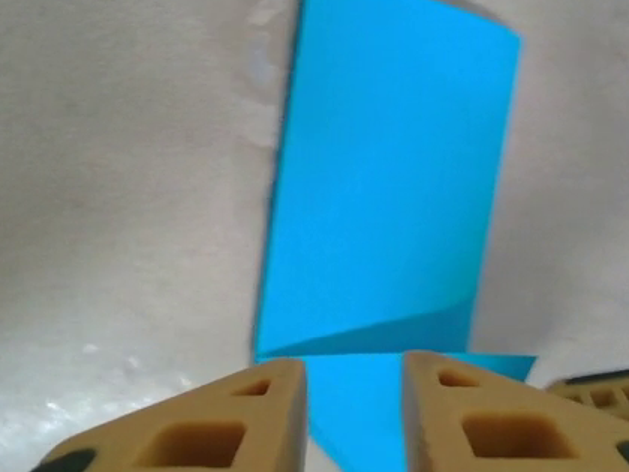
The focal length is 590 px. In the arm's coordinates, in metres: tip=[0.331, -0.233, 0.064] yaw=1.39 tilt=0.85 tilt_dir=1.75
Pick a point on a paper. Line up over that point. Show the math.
Paper: pixel (388, 155)
Going straight down, the gripper lands at: (186, 294)
Gap right in the picture ~ 0.065 m
Gap up in the picture ~ 0.023 m
Picture right, in the arm's axes = (cos(yaw), sin(yaw)) = (cos(1.39), sin(1.39)) = (0.180, 0.984)
Picture up, in the arm's axes = (-sin(yaw), cos(yaw)) = (-0.984, 0.180)
Move = gap right * picture right + gap up * picture up = 0.065 * (0.180, 0.984) + 0.023 * (-0.984, 0.180) = (-0.011, 0.068) m
Target = tip + move = (0.331, -0.233) + (-0.011, 0.068) = (0.320, -0.165) m
Distance to move = sqrt((-0.011)**2 + 0.068**2) = 0.069 m
Lined up before moving (within 0.02 m)? 0.069 >= 0.02, so no
